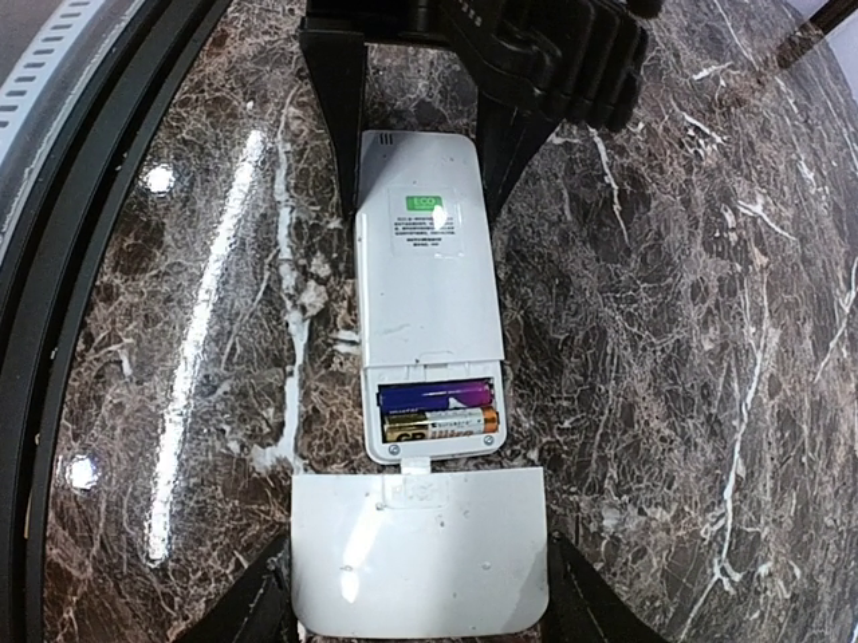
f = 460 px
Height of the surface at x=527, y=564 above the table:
9 cm
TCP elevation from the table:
8 cm
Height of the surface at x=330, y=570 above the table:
8 cm
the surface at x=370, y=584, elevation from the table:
9 cm
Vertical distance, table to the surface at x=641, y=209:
0 cm
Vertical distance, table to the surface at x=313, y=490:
8 cm
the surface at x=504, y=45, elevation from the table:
13 cm
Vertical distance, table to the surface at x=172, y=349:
0 cm
